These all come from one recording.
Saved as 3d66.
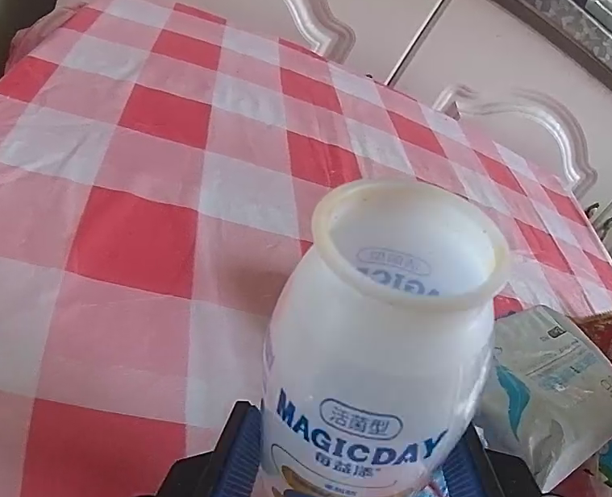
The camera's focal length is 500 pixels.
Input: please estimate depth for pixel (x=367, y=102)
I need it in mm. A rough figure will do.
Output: ~459 mm
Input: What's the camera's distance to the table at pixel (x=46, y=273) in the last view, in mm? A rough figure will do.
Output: ~181 mm
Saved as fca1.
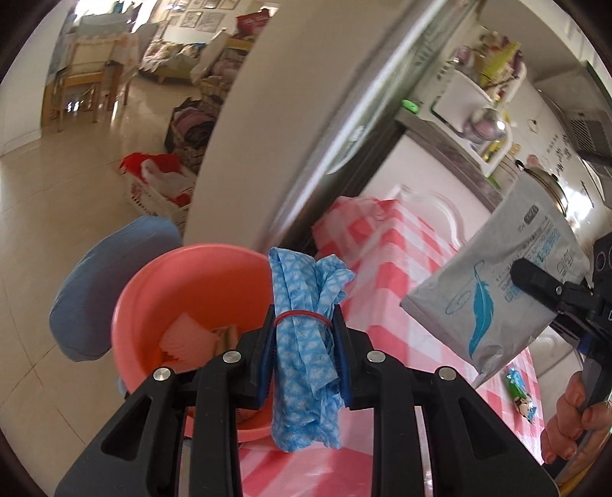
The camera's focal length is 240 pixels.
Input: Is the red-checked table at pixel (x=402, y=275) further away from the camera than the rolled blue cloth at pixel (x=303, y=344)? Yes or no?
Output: yes
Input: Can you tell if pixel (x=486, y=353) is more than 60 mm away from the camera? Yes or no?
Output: yes
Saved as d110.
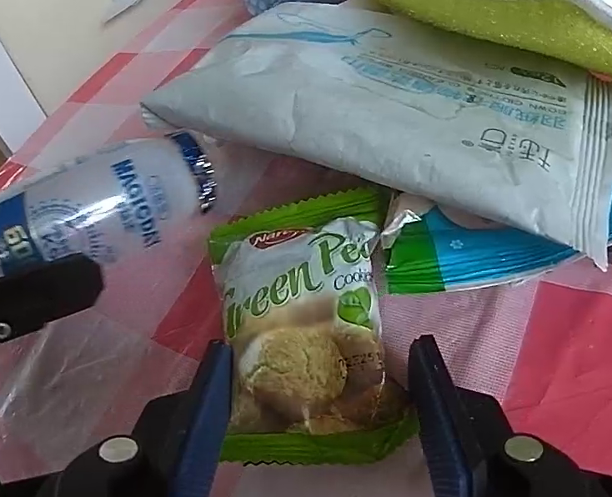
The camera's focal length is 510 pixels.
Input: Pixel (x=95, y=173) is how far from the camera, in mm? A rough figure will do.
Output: ~153 mm
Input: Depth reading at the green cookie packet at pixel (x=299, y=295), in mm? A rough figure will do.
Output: ~127 mm
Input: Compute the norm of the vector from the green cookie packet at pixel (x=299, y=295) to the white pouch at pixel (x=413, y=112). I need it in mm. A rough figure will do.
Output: ~56 mm
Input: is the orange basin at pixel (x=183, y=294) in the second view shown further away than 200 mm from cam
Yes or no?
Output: yes
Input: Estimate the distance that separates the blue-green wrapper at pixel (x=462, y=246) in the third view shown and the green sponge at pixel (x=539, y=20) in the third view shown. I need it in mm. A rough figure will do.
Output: ~62 mm
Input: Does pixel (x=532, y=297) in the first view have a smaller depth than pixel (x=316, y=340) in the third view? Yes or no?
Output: no
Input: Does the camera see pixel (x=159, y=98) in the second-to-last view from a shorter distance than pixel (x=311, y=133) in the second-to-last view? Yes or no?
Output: no
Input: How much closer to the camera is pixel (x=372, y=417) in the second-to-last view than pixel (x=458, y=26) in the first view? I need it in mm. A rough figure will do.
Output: 380 mm
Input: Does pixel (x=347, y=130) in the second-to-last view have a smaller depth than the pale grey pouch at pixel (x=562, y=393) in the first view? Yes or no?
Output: no
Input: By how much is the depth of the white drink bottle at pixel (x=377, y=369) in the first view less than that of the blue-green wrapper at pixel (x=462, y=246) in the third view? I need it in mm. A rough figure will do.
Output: 50 mm
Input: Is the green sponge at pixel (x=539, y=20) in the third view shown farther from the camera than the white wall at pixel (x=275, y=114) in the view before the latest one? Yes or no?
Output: no
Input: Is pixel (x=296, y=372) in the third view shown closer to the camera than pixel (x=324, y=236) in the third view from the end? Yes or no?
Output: no
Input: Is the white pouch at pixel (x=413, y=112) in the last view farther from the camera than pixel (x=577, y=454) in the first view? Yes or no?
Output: no
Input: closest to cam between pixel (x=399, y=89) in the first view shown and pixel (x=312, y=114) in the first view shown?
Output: pixel (x=312, y=114) in the first view shown
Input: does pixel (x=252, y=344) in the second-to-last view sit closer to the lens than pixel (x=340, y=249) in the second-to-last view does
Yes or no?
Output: yes
